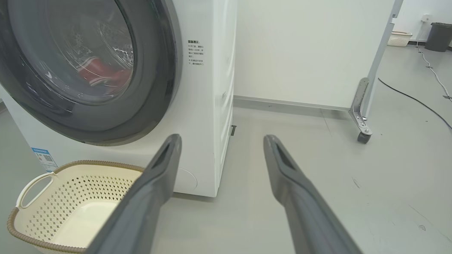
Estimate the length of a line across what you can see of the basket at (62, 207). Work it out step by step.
True span ≈ 23.1 cm
Edge pixels: (35, 246), (96, 161)
Span in the image = √((96 - 35)² + (246 - 161)²) = 105 px
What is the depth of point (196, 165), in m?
0.555
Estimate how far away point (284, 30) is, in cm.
83.2
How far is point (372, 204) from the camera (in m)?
0.633
